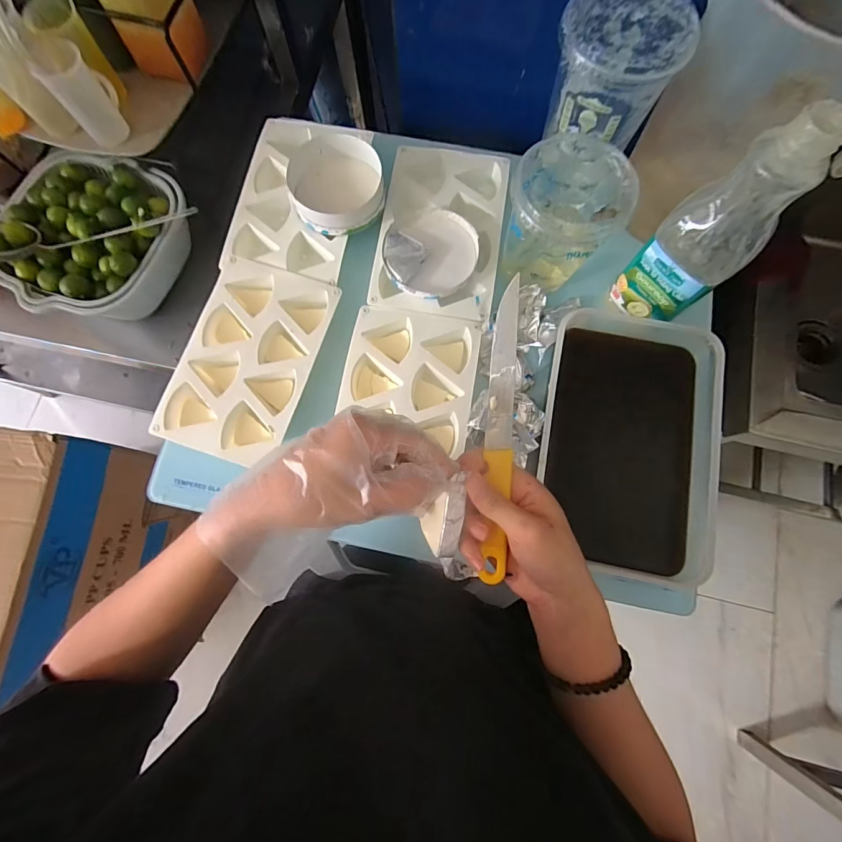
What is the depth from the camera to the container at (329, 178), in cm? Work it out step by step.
Edges: (333, 132), (333, 237)
Actual span across the line of sight ≈ 12.6 cm
Apparent span = 237 − 132 = 105 px
Focal length ≈ 410 px
Distance from the camera = focal length × actual span ÷ apparent span = 410 × 12.6 ÷ 105 = 49.2 cm
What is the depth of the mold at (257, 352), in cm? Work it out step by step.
Edges: (285, 270), (207, 454)
Actual span across the line of sight ≈ 23.1 cm
Apparent span = √((285 − 207)² + (454 − 270)²) = 200 px
Distance from the camera = focal length × actual span ÷ apparent span = 410 × 23.1 ÷ 200 = 47.4 cm
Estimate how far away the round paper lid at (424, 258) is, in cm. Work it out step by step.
Edges: (382, 253), (479, 253)
Actual span across the line of sight ≈ 11.4 cm
Apparent span = 479 − 382 = 97 px
Distance from the camera = focal length × actual span ÷ apparent span = 410 × 11.4 ÷ 97 = 48.2 cm
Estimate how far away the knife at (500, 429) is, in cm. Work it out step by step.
Edges: (504, 292), (493, 584)
Actual span across the line of sight ≈ 20.1 cm
Apparent span = √((504 − 493)² + (584 − 292)²) = 292 px
Distance from the camera = focal length × actual span ÷ apparent span = 410 × 20.1 ÷ 292 = 28.2 cm
